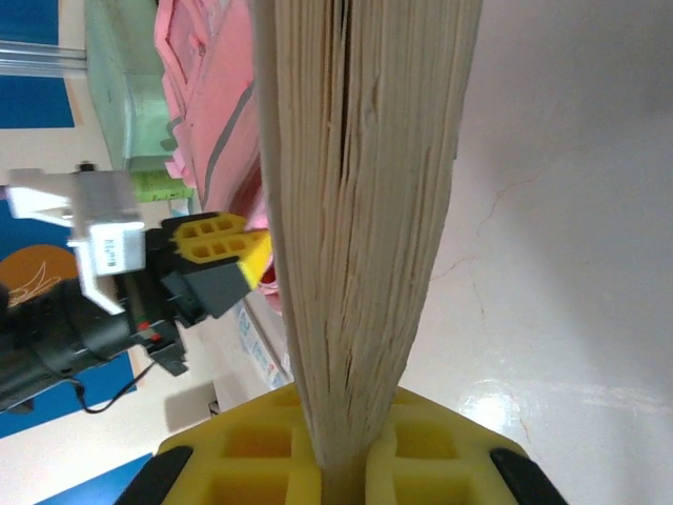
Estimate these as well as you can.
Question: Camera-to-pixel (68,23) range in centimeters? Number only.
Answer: 71.3

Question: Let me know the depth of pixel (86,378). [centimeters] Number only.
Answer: 74.4

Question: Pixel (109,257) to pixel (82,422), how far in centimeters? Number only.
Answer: 68.6

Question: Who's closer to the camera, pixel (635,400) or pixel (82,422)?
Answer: pixel (635,400)

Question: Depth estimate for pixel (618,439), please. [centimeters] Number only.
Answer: 21.2

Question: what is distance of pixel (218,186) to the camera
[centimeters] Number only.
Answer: 39.0

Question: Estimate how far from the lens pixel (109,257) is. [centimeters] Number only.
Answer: 21.6

